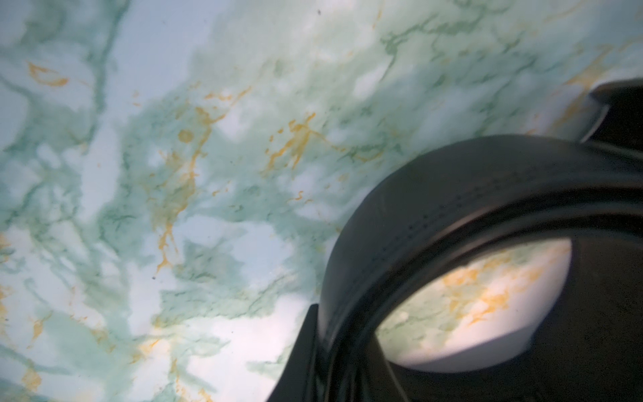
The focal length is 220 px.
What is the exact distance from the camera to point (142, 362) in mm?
129

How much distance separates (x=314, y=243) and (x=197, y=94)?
0.06m

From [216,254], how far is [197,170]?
0.04 meters

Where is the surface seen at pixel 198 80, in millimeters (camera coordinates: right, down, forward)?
(-42, -32, 70)

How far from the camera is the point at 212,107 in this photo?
0.07 metres

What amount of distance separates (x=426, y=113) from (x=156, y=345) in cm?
16.8

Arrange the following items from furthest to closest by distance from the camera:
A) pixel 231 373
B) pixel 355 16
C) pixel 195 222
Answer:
1. pixel 231 373
2. pixel 195 222
3. pixel 355 16

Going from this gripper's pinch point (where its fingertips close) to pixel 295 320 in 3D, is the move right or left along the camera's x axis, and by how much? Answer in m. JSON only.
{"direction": "left", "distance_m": 0.017}

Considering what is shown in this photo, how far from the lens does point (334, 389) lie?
2.53 inches

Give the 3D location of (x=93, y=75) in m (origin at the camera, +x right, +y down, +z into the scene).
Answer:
(-0.075, -0.034, 0.071)

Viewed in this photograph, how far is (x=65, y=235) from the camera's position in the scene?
0.10 metres

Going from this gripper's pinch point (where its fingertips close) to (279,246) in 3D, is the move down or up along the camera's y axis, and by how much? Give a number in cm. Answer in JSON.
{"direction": "up", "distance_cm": 2.9}

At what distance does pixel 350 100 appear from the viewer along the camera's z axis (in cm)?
7.0

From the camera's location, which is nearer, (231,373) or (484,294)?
(484,294)

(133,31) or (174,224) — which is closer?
(133,31)

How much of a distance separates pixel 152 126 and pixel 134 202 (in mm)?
32

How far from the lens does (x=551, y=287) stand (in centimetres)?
9.3

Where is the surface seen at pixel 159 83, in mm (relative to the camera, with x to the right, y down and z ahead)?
(-54, -31, 71)

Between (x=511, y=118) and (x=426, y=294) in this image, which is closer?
(x=511, y=118)

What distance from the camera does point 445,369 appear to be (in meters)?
0.12

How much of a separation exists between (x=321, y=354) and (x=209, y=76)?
0.08m

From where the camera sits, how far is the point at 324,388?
0.06 meters

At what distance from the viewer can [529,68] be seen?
0.06m

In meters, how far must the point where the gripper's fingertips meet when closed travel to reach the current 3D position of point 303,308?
0.02

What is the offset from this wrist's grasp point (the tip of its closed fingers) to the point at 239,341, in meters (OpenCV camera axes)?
(-0.048, 0.023, 0.022)

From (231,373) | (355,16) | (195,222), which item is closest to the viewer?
(355,16)

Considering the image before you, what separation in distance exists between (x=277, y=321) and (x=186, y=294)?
0.04 m
